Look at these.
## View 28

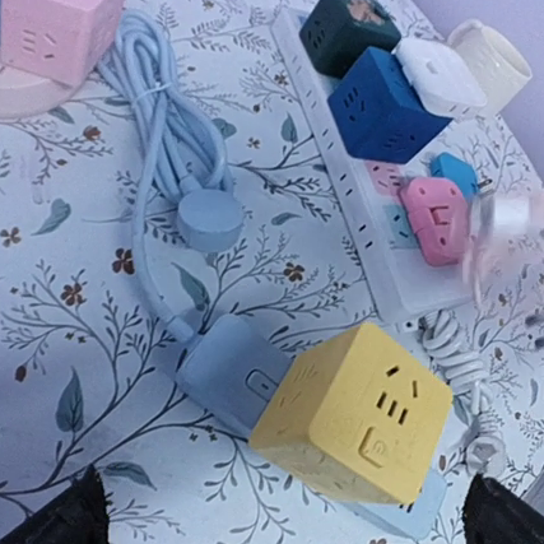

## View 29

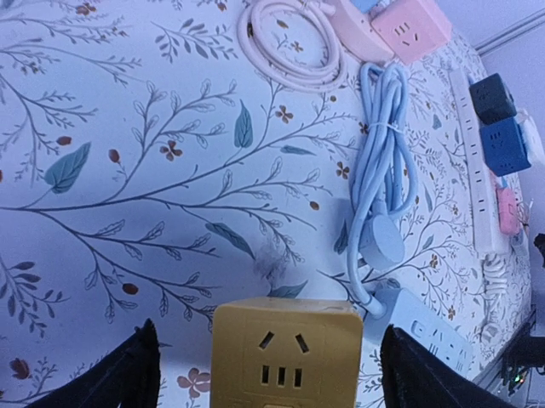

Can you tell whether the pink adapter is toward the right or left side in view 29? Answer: Right.
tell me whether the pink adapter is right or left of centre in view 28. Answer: Left.
